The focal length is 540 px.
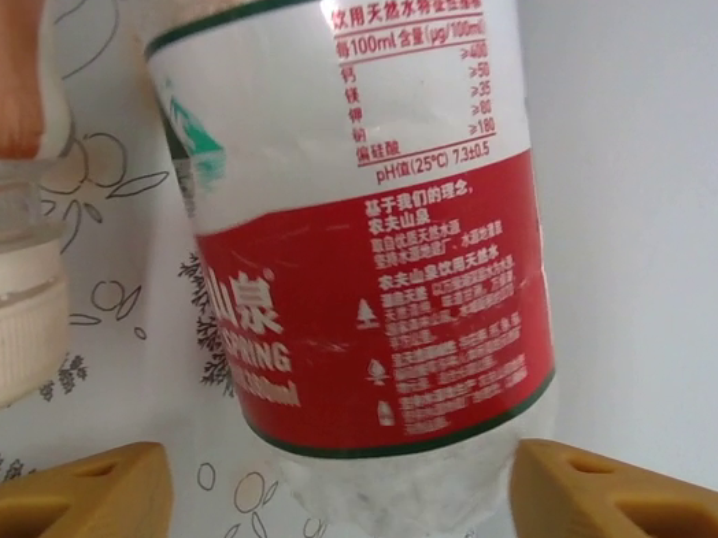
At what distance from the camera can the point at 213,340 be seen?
0.115m

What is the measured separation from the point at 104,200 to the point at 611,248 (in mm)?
205

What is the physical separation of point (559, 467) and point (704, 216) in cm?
17.5

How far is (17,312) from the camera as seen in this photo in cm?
5.8

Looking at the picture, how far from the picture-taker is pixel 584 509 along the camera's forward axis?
0.069 meters

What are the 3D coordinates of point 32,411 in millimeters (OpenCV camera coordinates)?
(-55, 24, 88)

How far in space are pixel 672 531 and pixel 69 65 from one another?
11.7 centimetres

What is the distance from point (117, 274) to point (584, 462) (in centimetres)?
8.5

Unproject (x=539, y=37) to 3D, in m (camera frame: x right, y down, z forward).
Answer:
(0.084, -0.108, 0.254)

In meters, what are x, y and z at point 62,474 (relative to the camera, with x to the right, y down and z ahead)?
(-0.043, 0.030, 0.076)

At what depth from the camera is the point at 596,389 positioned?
233mm

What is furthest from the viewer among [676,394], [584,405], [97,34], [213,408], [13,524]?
[584,405]

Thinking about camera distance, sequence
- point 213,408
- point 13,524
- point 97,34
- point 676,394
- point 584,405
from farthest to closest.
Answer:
point 584,405, point 676,394, point 213,408, point 97,34, point 13,524

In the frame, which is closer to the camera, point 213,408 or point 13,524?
point 13,524

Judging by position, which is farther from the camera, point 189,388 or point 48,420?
point 189,388

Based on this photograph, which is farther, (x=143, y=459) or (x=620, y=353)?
(x=620, y=353)

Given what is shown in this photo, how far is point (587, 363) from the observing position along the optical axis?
0.236 m

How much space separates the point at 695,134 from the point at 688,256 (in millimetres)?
48

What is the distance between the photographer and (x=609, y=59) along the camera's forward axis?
23.6cm

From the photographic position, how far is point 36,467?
0.088m

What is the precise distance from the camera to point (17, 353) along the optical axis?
5.9 centimetres

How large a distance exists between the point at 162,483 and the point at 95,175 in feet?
0.181

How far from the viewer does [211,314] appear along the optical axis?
11.4 centimetres
